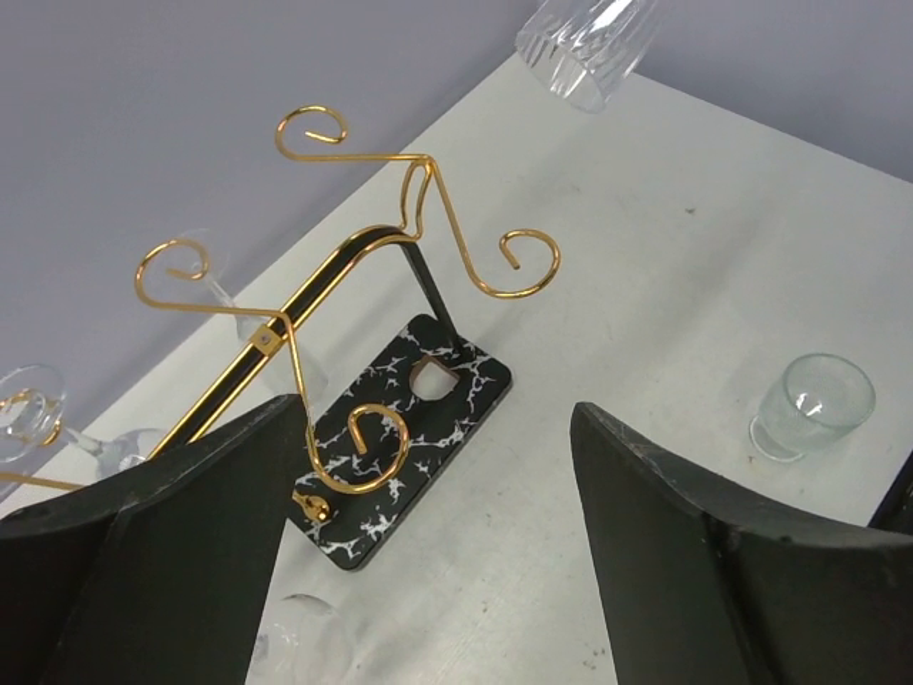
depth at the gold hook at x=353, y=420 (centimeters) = 57.7
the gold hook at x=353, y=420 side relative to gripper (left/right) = left
